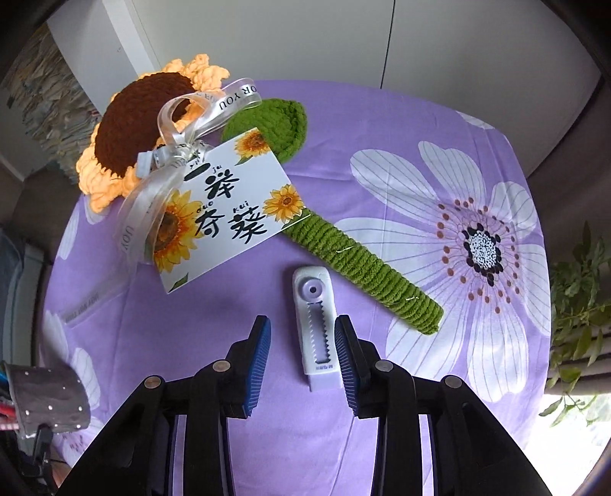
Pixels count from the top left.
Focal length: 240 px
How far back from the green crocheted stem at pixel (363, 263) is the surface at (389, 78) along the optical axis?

22.1cm

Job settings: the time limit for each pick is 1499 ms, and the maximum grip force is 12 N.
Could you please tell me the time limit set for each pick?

1499 ms

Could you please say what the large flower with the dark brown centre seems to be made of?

It seems to be made of crocheted or knitted yarn.

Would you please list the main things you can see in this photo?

I can see a crocheted sunflower with a ribbon and a card, a small white plastic object, a purple floral tablecloth, a dotted pot, a leafy plant and black gripper jaws.

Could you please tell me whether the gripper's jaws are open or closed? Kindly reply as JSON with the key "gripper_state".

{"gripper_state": "open"}

